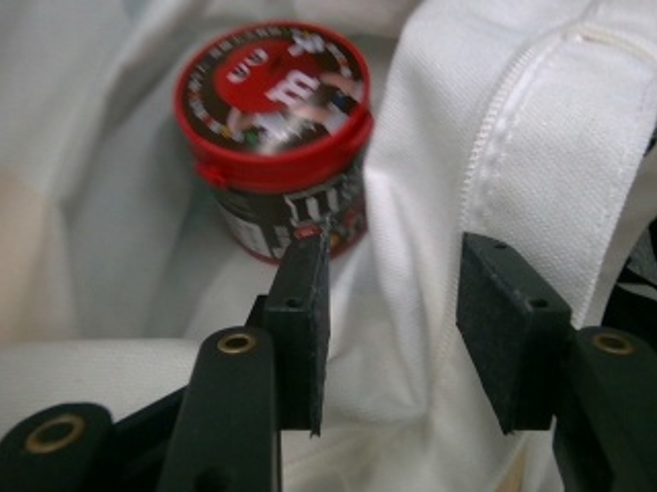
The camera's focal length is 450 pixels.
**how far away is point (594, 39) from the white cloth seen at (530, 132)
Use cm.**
2.6 cm

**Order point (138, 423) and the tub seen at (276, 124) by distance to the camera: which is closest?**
point (138, 423)

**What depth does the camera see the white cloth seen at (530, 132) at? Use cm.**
8.6 cm

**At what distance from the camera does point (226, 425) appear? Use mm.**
54 mm

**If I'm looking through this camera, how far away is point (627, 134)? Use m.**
0.081 m

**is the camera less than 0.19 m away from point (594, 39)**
yes

